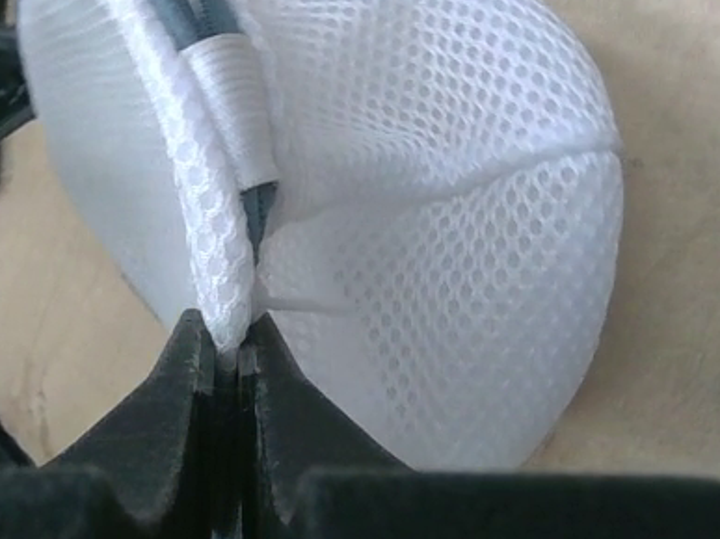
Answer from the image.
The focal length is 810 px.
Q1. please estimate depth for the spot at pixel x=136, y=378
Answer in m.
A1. 0.366 meters

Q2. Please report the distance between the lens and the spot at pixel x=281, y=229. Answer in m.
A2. 0.140 meters

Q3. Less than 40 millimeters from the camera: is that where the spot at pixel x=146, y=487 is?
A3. Nope

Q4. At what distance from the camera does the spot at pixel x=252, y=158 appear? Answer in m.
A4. 0.118 meters

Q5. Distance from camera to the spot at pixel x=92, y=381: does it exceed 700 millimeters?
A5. Nope

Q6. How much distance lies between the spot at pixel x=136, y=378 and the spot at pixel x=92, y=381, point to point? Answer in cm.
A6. 4.2 centimeters

